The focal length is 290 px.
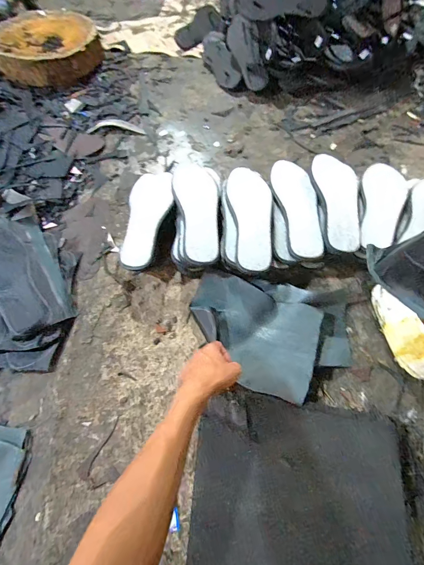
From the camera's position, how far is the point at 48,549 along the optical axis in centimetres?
45.4

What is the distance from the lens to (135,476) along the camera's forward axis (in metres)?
0.307

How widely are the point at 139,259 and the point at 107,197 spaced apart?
0.278m

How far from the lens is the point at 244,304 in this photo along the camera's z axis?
1.977 ft

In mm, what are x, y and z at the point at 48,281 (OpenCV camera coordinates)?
(-350, -2, 628)

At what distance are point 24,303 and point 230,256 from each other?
43.2 cm

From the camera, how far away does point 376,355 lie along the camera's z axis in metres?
0.574

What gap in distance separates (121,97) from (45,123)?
249 mm

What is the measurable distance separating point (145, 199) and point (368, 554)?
2.456ft

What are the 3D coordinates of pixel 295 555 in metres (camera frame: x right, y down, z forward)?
(0.126, 0.411, 0.442)

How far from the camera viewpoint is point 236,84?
94.0 centimetres

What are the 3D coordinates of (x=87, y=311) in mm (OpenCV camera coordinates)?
(-264, 62, 627)

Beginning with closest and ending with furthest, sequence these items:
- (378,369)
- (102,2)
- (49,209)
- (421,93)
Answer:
(378,369)
(49,209)
(421,93)
(102,2)

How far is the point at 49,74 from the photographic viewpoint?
3.044ft

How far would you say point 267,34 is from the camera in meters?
0.859

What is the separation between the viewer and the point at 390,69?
911mm

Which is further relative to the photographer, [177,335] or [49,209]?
[49,209]

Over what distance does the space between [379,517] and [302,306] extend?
35.7 cm

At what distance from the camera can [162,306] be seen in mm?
653

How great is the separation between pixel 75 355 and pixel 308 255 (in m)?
0.508

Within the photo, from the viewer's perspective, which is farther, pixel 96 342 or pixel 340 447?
pixel 96 342

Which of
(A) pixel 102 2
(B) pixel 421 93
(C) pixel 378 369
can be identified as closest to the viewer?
(C) pixel 378 369

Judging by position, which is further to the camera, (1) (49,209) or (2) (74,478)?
(1) (49,209)
